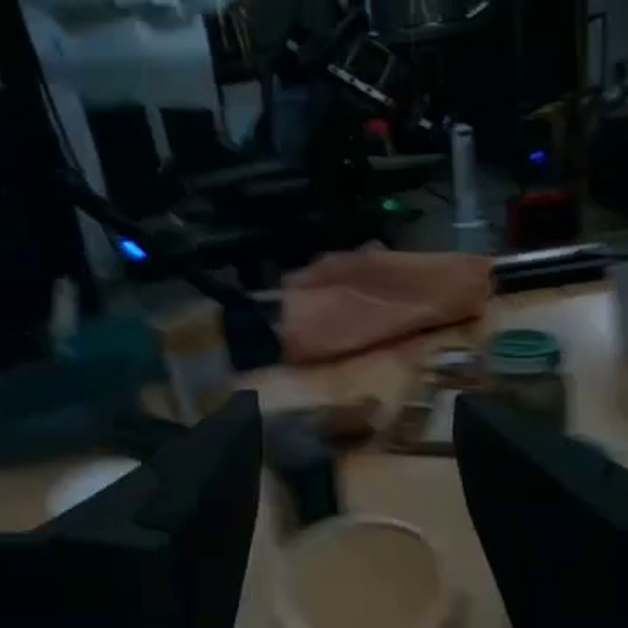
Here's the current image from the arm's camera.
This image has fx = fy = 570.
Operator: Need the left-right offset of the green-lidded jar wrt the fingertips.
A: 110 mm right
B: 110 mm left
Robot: A: 110 mm right
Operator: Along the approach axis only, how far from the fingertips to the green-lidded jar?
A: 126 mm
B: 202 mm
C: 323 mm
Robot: B: 202 mm
